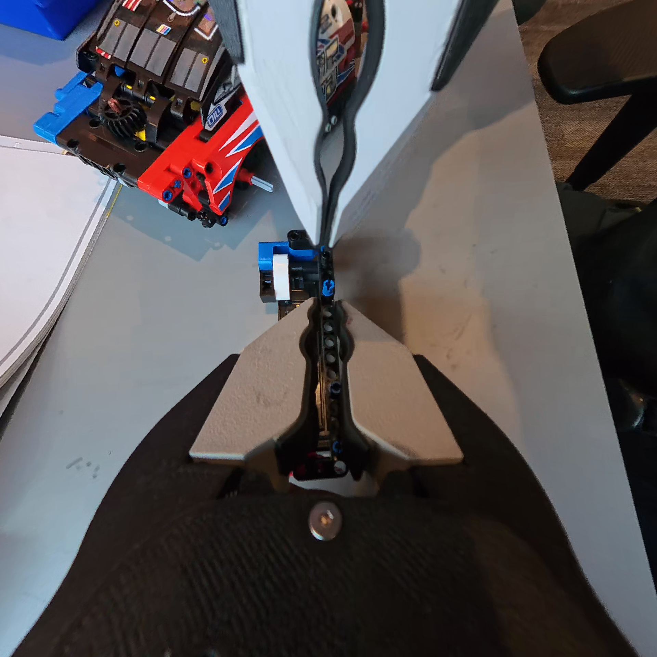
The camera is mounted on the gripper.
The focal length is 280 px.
- Depth estimate for the surface at <600, 56>, please.
- The surface at <600, 56> has a depth from the camera of 24.4 centimetres.
- Is the surface at <175, 37> or is the surface at <592, 325> the farther one from the camera?
- Depth comparison of the surface at <175, 37> and the surface at <592, 325>: the farther is the surface at <592, 325>.
- Need to know if the surface at <25, 369> is further from the camera than the surface at <500, 80>. Reply YES or NO.
- NO
- Which is closer to where the photo was taken from, the surface at <558, 428> or the surface at <629, 219>?
- Of the surface at <558, 428> and the surface at <629, 219>, the camera is closer to the surface at <558, 428>.
- Please estimate how far the surface at <558, 428> lies from the surface at <592, 325>.
- distance from the surface at <558, 428> to the surface at <592, 325> is roughly 9.6 centimetres
